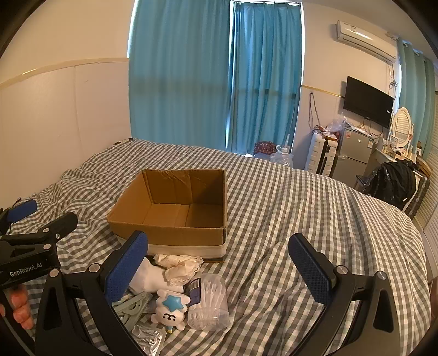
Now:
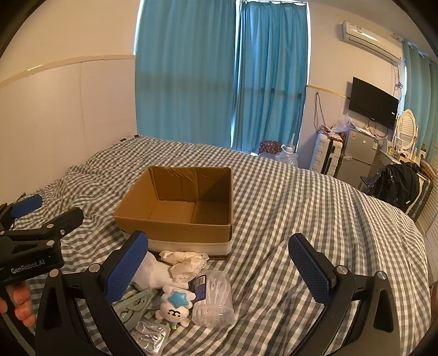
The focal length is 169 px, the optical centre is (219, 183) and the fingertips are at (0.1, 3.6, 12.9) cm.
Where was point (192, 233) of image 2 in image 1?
[186, 236]
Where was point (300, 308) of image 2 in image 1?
[297, 310]
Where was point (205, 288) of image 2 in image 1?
[199, 292]
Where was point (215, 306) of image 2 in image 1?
[211, 310]
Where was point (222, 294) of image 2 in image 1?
[217, 297]
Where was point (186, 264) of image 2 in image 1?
[180, 268]
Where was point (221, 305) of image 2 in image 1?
[216, 308]
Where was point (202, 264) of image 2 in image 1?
[196, 268]
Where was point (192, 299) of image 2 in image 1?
[187, 303]
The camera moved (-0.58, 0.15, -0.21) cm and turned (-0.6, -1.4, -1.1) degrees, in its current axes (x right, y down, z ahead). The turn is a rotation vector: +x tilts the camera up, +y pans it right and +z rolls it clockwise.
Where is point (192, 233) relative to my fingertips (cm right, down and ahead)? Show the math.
Same point in image 1: (186, 236)
Lens distortion: small
Without the rotation = (186, 236) rotated by (0.6, 1.4, 1.1) degrees = (189, 233)
Parallax in x = 189 − 192 = -3 px, too small to triangulate
Estimated depth ≈ 26.5 cm
Right of the camera ≈ -4.4 cm
Down from the camera ≈ 8.0 cm
From the fingertips = (right, down, depth) − fingertips = (-4.4, 8.0, 26.5) − (0.1, 3.6, 12.9) = (-4.5, 4.4, 13.6) cm
Between the fingers? no
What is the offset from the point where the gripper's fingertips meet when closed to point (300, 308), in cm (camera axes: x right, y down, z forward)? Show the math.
Same point in image 1: (297, 310)
Lens distortion: too large to triangulate
Estimated depth ≈ 19.0 cm
Right of the camera ≈ 12.9 cm
Down from the camera ≈ 19.8 cm
From the fingertips = (right, down, depth) − fingertips = (12.9, 19.8, 19.0) − (0.1, 3.6, 12.9) = (12.8, 16.2, 6.1) cm
Between the fingers? no
